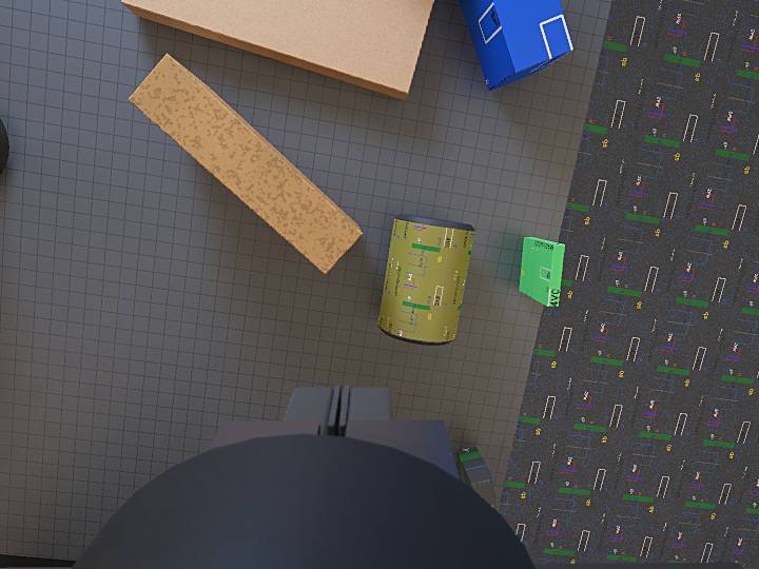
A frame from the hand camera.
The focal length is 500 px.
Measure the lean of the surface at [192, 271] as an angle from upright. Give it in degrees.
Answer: 90
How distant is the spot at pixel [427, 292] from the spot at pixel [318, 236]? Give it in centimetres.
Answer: 11.2
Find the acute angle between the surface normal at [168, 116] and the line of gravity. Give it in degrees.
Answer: 0
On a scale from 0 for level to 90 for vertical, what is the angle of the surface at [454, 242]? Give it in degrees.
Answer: 22
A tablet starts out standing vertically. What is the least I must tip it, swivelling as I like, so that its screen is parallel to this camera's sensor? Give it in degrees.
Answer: 79
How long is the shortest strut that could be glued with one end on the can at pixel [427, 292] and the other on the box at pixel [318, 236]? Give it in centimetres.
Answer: 3.1
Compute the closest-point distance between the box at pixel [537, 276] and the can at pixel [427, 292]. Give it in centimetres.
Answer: 6.2
